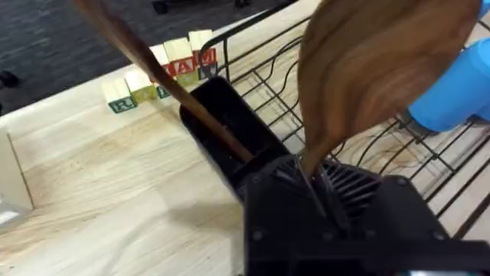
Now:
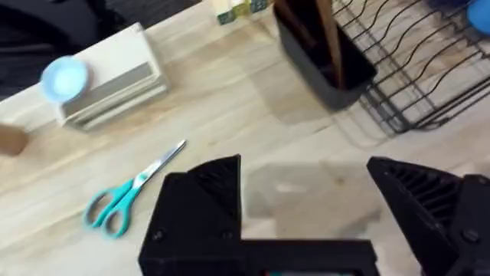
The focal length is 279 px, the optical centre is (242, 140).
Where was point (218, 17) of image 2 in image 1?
[110, 105]
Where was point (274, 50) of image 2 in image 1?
[189, 149]
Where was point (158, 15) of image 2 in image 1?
[66, 76]
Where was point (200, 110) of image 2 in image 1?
[76, 244]
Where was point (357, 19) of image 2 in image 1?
[291, 109]
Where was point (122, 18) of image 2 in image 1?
[18, 77]
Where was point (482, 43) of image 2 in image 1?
[427, 141]
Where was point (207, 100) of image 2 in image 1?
[89, 227]
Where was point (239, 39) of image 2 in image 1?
[141, 133]
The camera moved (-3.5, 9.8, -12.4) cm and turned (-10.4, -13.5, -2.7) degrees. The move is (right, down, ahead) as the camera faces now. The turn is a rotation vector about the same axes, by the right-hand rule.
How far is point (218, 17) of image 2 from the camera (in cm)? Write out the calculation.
In image 1: (110, 105)
Lens distortion: small
With the camera's turn undone = (110, 105) rotated by (10.4, 13.5, 2.7) degrees = (183, 52)
Shift in x = 183 − 218 = -35 px
Pixels from centre = 183 − 242 = -59 px
Depth = (focal length × move right − pixels from centre × move ahead) / shift = (279 × (-3.5) − (-59) × (-12.4)) / (-35) = (-976.5 − 731.6) / (-35) = -1708.1 / (-35) = 48.8 cm
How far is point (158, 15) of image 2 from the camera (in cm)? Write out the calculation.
In image 1: (66, 76)
Lens distortion: small
With the camera's turn undone = (66, 76) rotated by (10.4, 13.5, 2.7) degrees = (144, 24)
Shift in x = 144 − 158 = -14 px
Pixels from centre = 144 − 242 = -98 px
Depth = (focal length × move right − pixels from centre × move ahead) / shift = (279 × (-3.5) − (-98) × (-12.4)) / (-14) = (-976.5 − 1215.2) / (-14) = -2191.7 / (-14) = 156.5 cm
